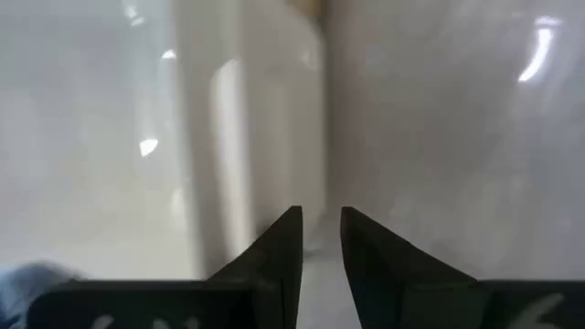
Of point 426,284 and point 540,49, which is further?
point 540,49

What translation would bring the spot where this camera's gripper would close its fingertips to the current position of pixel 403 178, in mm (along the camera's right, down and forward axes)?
(76, -10, 126)

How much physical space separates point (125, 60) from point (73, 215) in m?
0.16

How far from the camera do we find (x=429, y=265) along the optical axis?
0.210 ft

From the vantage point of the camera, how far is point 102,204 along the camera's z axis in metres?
0.28

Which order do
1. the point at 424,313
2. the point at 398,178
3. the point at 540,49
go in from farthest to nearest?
the point at 398,178, the point at 540,49, the point at 424,313

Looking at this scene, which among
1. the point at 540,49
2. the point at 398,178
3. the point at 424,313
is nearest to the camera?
the point at 424,313

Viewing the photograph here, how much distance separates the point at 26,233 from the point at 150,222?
14.8 cm

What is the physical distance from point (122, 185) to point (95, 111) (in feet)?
0.23

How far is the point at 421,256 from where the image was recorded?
6.9cm

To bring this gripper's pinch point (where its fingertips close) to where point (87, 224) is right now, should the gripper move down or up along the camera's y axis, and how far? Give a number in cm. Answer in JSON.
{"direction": "down", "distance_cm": 3.6}

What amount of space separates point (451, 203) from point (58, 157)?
34.6 centimetres

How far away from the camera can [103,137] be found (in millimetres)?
263

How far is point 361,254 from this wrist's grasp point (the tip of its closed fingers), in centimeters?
3.1

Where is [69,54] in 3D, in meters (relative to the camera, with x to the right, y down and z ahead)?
(-0.193, -0.097, 0.251)

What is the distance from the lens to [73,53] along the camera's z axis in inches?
9.87

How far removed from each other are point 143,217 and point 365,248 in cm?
25.0

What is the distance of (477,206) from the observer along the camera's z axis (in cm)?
21.7

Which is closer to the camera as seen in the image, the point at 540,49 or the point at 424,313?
the point at 424,313

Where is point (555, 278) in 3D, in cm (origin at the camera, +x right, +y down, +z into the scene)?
(18.0, 7.7, 20.3)

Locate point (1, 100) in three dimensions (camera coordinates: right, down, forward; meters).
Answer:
(-0.270, -0.061, 0.270)

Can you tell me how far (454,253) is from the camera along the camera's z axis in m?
0.23

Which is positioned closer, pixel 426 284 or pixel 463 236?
pixel 426 284

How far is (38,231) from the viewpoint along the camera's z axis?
0.30m

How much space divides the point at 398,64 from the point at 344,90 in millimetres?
44

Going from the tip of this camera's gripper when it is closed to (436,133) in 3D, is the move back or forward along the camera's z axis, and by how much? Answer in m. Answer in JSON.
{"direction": "forward", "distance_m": 0.108}

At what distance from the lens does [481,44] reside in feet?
0.63
